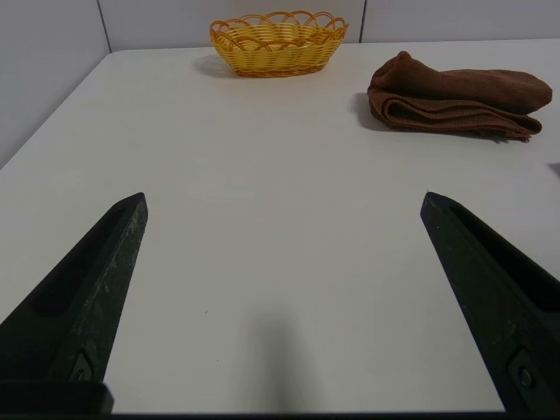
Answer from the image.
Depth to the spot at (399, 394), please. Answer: ~188 millimetres.
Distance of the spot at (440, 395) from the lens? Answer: ~189 millimetres.
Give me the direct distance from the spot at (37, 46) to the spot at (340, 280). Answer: ~416 millimetres.
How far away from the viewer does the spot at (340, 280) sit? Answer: ~241 millimetres.
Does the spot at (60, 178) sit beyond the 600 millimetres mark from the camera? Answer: No.
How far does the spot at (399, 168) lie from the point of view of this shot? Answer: ~338 millimetres.
